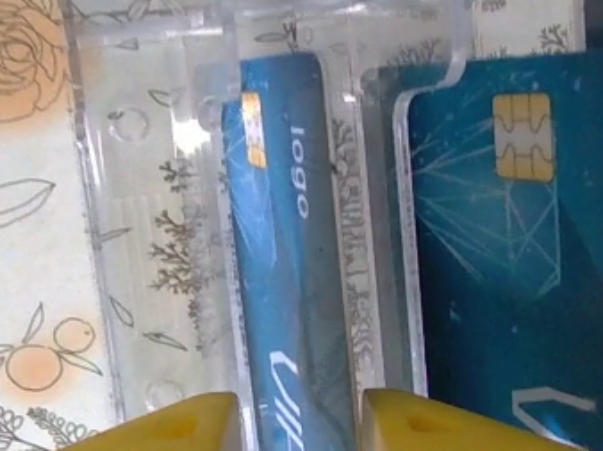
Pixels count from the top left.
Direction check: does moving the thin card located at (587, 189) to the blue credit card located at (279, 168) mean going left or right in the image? Left
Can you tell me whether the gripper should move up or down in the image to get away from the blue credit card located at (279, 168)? Down
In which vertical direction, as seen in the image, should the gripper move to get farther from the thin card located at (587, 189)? Down
